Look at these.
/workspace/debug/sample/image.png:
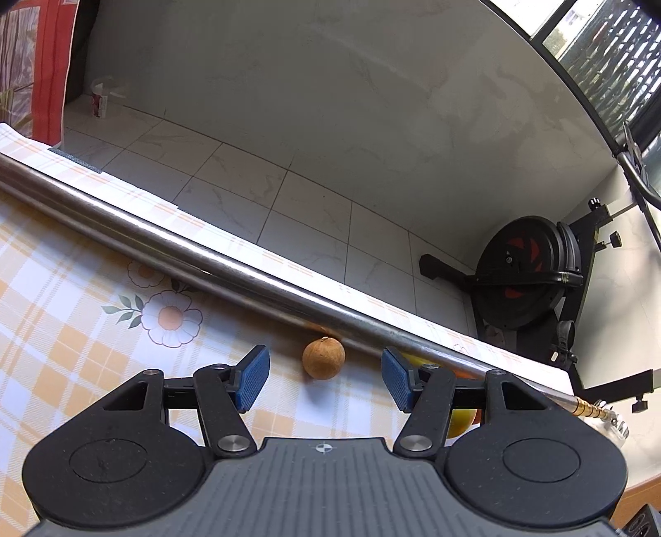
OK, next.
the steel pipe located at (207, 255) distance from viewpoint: 18.4 centimetres
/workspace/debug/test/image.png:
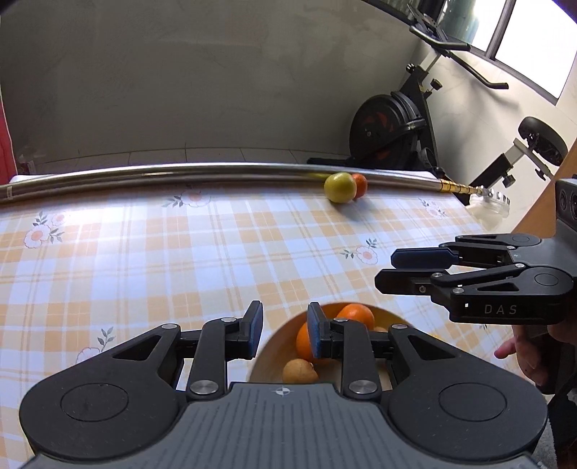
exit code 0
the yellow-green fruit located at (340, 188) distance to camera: 36.6 centimetres
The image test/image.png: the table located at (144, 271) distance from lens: 23.5 centimetres
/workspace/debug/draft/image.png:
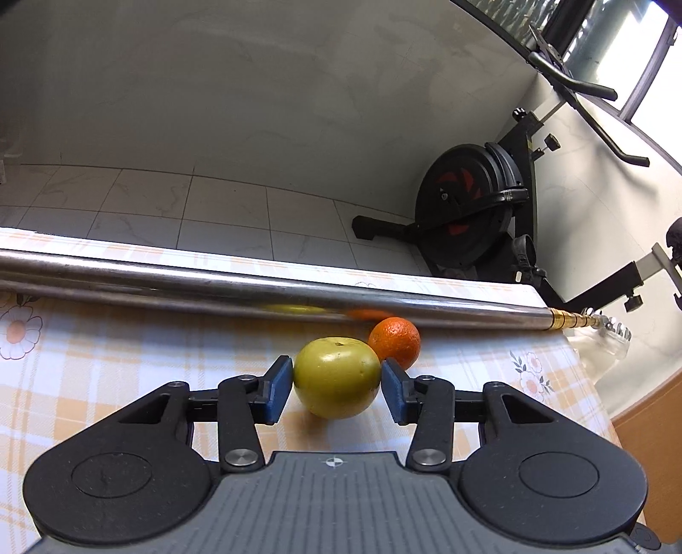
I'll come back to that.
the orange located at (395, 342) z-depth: 19.2 centimetres
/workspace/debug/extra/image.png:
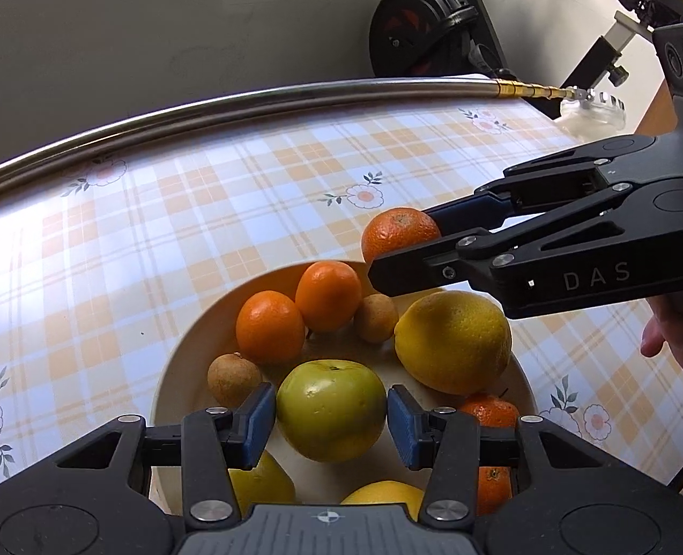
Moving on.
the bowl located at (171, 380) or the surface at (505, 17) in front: the bowl located at (171, 380)
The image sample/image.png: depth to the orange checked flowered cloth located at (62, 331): 13.1 centimetres
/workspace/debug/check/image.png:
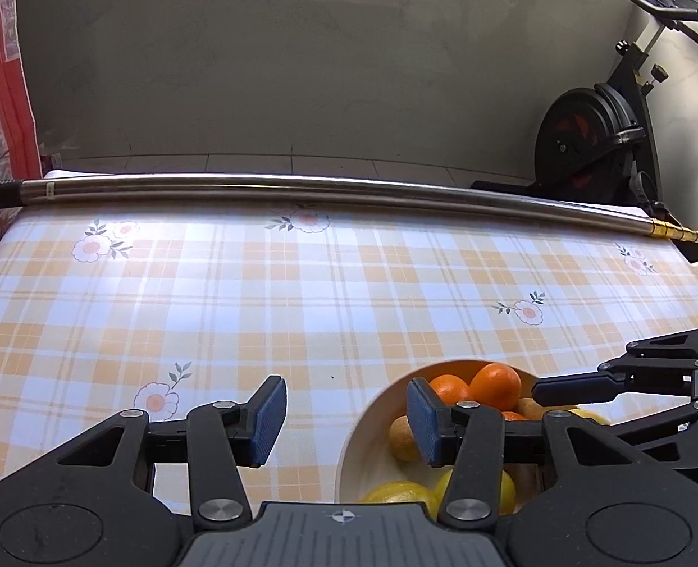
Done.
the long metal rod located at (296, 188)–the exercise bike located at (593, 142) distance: 112.0 centimetres
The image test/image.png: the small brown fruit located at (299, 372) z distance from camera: 18.2 centimetres
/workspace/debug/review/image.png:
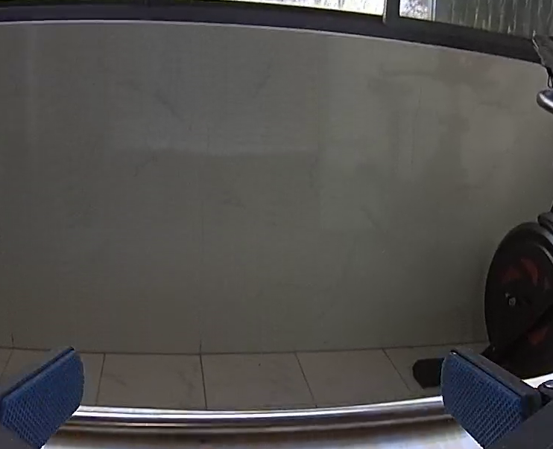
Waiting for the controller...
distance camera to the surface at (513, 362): 147.3 centimetres
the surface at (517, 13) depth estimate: 173.1 centimetres
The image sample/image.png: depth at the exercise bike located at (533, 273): 90.2 centimetres
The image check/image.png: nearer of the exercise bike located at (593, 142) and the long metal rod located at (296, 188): the long metal rod
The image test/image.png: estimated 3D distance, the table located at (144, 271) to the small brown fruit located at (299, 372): 16.9 centimetres
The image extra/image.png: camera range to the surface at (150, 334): 21.6 centimetres
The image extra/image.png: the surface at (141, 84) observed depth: 110.9 centimetres
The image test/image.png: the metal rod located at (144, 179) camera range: 30.6 centimetres
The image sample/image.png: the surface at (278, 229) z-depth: 99.3 centimetres
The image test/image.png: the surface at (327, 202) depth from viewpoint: 38.8 centimetres
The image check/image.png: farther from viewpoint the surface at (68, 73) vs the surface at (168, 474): the surface at (68, 73)
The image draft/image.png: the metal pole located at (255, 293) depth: 18.9 centimetres
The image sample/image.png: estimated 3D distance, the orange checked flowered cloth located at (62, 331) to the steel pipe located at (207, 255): 10.7 centimetres
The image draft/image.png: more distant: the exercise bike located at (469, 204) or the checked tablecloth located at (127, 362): the exercise bike
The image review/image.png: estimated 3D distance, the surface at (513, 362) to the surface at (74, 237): 130.6 centimetres
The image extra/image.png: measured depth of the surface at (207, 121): 34.9 centimetres
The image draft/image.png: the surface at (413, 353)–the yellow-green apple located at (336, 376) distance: 7.5 centimetres
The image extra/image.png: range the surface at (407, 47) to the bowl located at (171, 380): 129.5 centimetres
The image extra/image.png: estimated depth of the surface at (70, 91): 96.7 centimetres
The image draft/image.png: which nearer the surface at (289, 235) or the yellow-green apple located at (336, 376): the yellow-green apple located at (336, 376)
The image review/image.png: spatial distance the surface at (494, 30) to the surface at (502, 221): 63.0 centimetres
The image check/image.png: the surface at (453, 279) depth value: 38.3 centimetres
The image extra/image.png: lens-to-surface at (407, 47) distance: 114.6 centimetres
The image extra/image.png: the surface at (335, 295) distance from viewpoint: 21.1 centimetres
